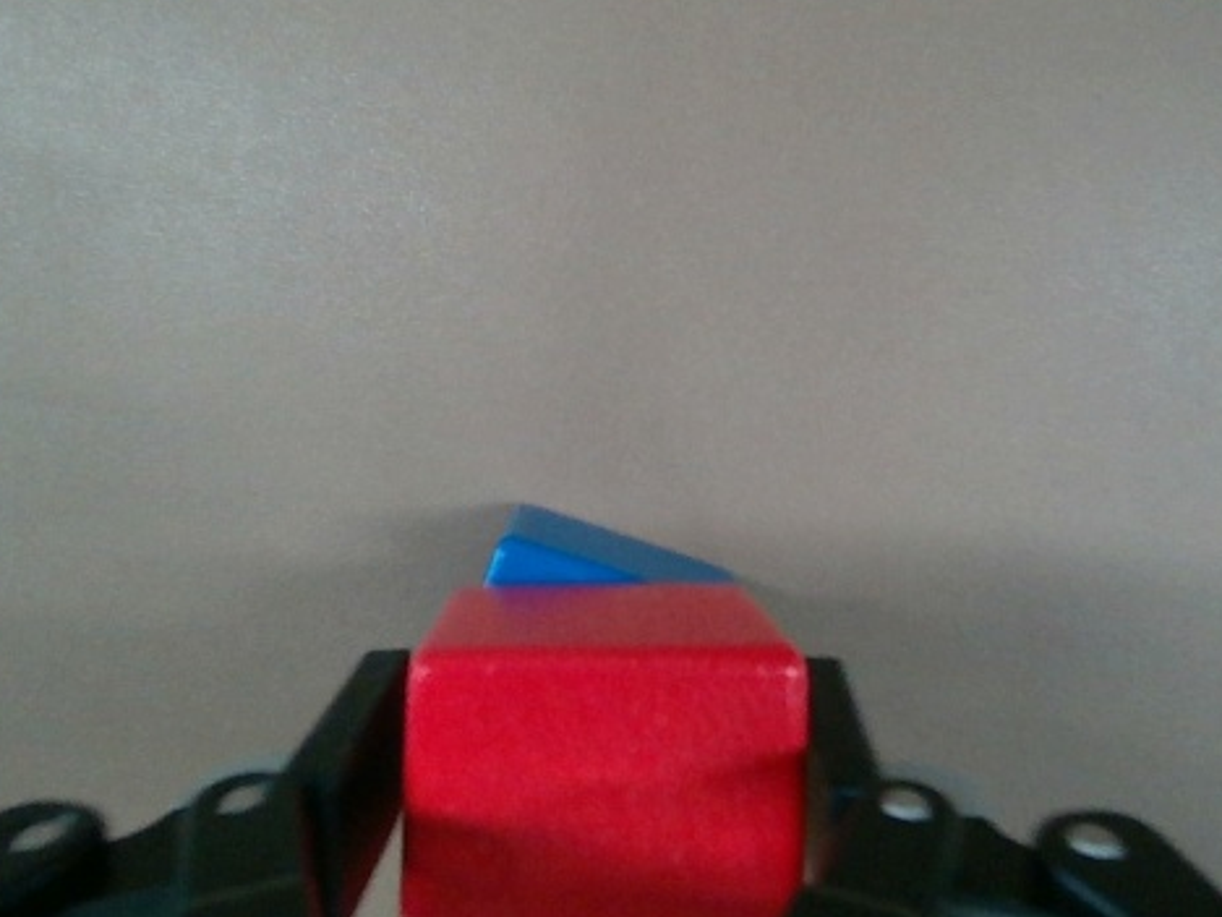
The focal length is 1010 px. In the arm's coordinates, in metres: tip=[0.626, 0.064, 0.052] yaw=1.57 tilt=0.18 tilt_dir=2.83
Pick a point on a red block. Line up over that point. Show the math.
Red block: pixel (607, 792)
Where the gripper would land: (611, 709)
Error right in the image ≈ -0.001 m
Error up in the image ≈ -0.001 m
Image right, in the arm's axes = (cos(yaw), sin(yaw)) = (cos(1.57), sin(1.57)) = (0.001, 1.000)
Image up, in the arm's axes = (-sin(yaw), cos(yaw)) = (-1.000, 0.001)
Move = error right × image right + error up × image up = -0.001 × (0.001, 1.000) + (-0.001) × (-1.000, 0.001) = (0.001, -0.001) m
Target = tip + move = (0.626, 0.064) + (0.001, -0.001) = (0.627, 0.063) m
Distance to move = √(0.001² + (-0.001)²) = 0.001 m
Lined up before the move (within 0.02 m)? 0.001 < 0.02, so yes
